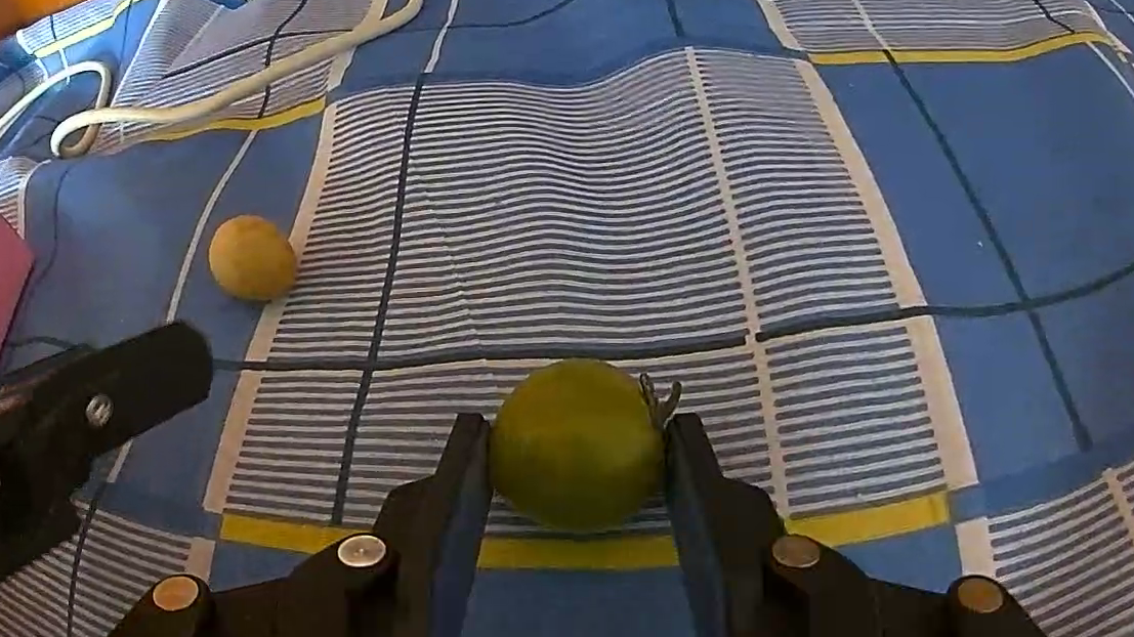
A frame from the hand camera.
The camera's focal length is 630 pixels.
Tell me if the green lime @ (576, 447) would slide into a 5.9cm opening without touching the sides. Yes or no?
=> Yes
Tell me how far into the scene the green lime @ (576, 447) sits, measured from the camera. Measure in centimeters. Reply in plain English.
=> Close to 10.4cm.
